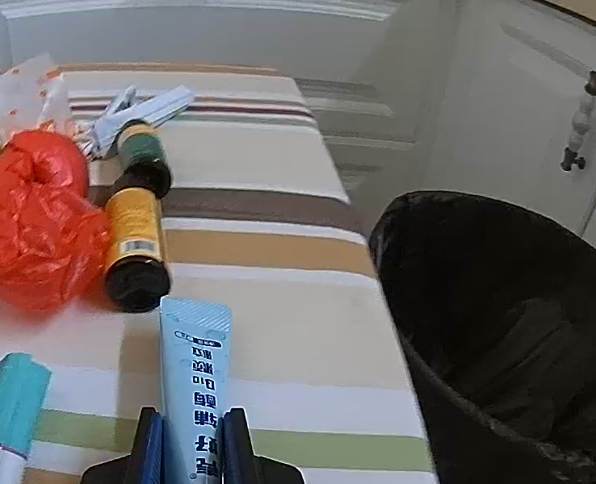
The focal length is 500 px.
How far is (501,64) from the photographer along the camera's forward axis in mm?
650

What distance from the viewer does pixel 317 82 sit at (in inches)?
30.86

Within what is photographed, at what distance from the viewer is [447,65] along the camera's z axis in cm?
79.4

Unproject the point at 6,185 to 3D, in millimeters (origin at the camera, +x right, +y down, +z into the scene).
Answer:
(-100, -23, 153)

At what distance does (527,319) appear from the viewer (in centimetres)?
44.6

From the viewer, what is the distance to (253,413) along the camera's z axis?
0.462ft

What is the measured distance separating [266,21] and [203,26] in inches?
3.68

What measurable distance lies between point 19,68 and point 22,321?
0.177 meters

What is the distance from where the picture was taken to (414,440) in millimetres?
141

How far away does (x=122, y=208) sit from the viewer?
0.599 ft

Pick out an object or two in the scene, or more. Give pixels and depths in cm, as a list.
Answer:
- light blue tube (198, 396): 11.7 cm
- black liner (515, 347): 44.6 cm

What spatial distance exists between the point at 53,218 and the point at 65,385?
5.8 centimetres

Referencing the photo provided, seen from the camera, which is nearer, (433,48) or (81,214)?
(81,214)

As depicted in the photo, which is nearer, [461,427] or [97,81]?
[461,427]

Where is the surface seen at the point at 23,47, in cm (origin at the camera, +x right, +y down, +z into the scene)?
(-40.6, -31.8, 64.7)

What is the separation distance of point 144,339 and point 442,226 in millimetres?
326

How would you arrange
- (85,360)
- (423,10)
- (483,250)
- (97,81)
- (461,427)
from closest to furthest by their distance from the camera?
(85,360)
(461,427)
(97,81)
(483,250)
(423,10)

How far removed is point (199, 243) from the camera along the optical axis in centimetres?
20.6
